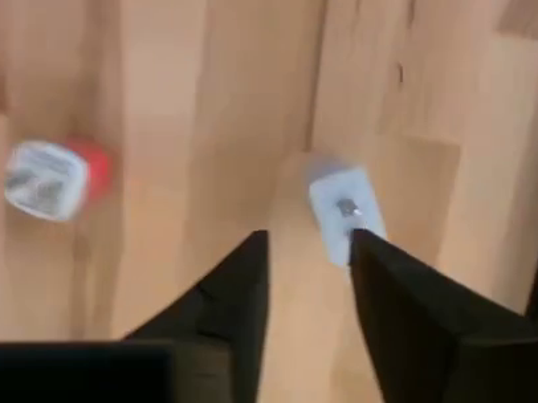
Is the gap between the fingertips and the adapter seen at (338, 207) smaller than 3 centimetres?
no
